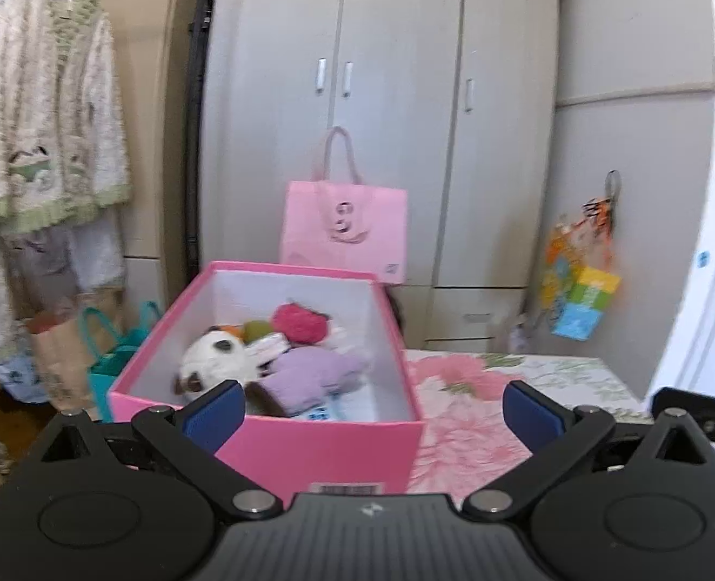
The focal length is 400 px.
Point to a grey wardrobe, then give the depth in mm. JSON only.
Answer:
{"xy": [392, 92], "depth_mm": 1010}

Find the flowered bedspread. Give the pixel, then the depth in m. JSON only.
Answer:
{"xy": [468, 405], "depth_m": 0.431}

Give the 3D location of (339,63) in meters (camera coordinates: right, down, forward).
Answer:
(-0.051, -0.609, 0.963)

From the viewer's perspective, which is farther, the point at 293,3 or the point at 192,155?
the point at 192,155

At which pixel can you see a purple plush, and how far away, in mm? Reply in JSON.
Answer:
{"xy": [316, 375], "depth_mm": 375}

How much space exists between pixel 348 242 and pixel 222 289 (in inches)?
22.16

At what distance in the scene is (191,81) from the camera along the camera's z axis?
43.29 inches

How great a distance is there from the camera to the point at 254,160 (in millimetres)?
1026

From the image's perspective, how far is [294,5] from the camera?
882 millimetres

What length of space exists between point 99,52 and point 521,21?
4.048ft

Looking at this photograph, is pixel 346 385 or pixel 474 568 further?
pixel 346 385

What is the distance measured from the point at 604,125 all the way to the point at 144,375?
1156mm

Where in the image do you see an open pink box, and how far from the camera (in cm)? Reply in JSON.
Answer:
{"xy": [311, 448], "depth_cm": 22.9}

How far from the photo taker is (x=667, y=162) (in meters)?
0.65

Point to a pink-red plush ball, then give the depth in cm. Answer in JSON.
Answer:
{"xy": [298, 324], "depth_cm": 42.6}

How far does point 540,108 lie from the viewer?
1078 millimetres

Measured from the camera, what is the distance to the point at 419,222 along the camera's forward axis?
1.16m

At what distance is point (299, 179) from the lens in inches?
41.82

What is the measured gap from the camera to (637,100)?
2.384 feet

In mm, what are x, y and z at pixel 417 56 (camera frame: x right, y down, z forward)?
(163, -651, 980)

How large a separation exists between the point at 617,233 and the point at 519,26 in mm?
698

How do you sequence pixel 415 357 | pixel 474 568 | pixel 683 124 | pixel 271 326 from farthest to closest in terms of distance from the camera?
pixel 683 124 → pixel 415 357 → pixel 271 326 → pixel 474 568

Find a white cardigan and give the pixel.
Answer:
[41, 113]
